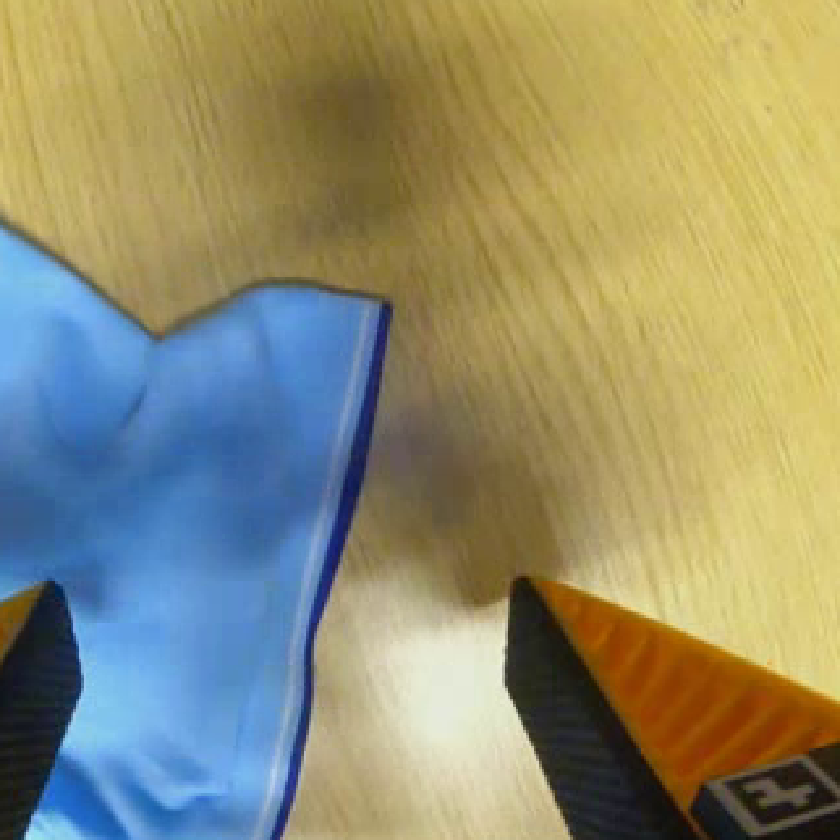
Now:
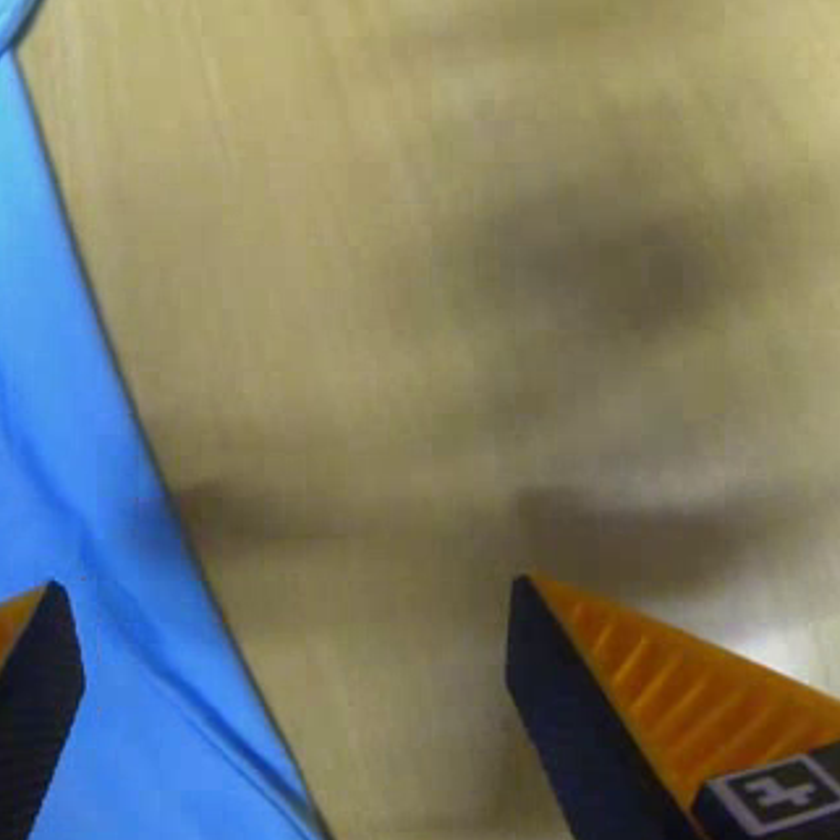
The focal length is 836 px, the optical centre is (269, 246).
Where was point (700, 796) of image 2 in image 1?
on the gripper
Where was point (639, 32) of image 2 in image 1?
hidden
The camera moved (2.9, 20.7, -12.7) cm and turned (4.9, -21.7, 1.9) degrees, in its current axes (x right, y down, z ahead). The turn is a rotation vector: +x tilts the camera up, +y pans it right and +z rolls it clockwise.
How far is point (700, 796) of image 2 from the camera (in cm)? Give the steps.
Same point in image 1: it moves with the camera, so can't triangulate
Depth by eye ≈ 6.5 cm
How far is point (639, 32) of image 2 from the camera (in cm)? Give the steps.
Same point in image 1: hidden, so can't triangulate
Depth by eye ≈ 21.6 cm
